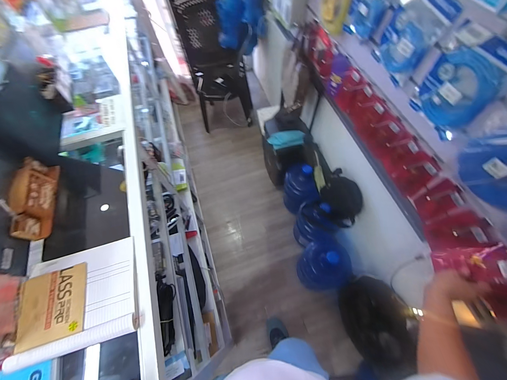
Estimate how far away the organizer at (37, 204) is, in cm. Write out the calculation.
Edges: (37, 160), (26, 240)
True size ≈ 21.7 cm
Size in the image = √((37 − 26)² + (240 − 160)²) = 81 px
Focal length ≈ 220 px
Distance from the camera = focal length × true size ÷ size in the image = 220 × 21.7 ÷ 81 = 58.9 cm
